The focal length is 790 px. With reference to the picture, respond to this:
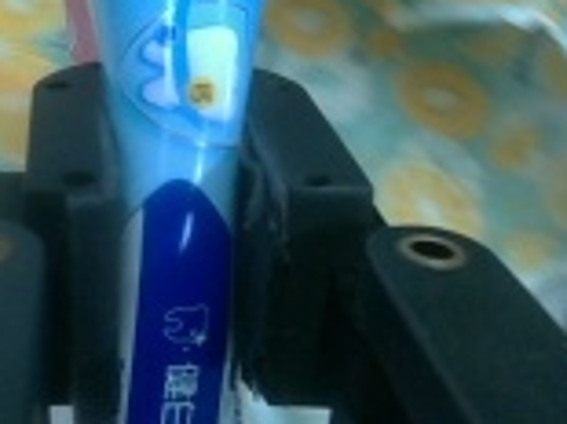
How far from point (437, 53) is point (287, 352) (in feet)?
1.062

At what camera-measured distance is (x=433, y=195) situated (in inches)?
14.76

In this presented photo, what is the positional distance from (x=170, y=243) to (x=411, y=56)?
0.318 m

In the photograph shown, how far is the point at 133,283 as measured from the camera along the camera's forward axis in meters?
0.092

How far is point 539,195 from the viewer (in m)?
0.384

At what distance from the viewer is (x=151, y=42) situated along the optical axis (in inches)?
3.76

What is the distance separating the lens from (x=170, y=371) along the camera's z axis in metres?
0.093

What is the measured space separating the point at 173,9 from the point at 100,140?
18 mm

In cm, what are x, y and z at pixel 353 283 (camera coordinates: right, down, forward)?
(0.7, 0.8, 8.8)

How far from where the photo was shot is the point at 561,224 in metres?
0.381

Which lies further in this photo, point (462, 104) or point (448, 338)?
point (462, 104)

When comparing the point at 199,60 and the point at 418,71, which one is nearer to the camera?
the point at 199,60

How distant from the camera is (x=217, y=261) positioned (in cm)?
9.6

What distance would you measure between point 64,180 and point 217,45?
2.6 cm

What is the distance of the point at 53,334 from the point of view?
85mm

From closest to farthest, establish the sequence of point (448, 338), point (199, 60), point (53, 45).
1. point (448, 338)
2. point (199, 60)
3. point (53, 45)

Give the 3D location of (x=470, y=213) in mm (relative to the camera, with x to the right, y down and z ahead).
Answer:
(79, 1, 377)
